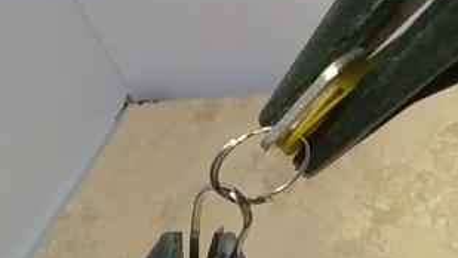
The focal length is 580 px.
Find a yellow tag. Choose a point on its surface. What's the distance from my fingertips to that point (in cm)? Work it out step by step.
Where the fingertips would meet: pixel (199, 247), depth ≈ 14.8 cm
Yellow tag: pixel (353, 71), depth ≈ 10.1 cm
Ahead = object depth − fingertip depth = 10.1 − 14.8 = -4.7 cm
Right of the fingertips ≈ 3.0 cm
Down from the fingertips ≈ -3.9 cm
Straight-line distance = √(ahead² + right² + down²) = √((-4.7)² + 3.0² + (-3.9)²) = 6.8 cm
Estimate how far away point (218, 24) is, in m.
0.792
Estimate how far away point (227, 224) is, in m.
0.635
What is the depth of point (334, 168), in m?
0.637
